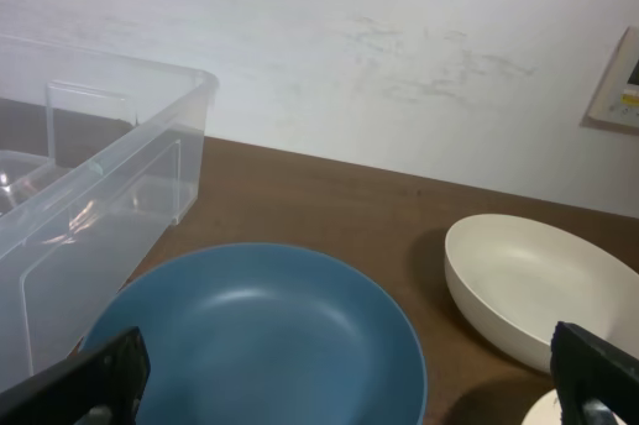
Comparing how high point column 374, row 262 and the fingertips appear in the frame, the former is higher.
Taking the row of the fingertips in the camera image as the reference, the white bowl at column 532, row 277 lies above it.
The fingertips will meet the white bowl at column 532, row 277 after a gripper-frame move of 8 inches right, 7 inches down and 11 inches forward.
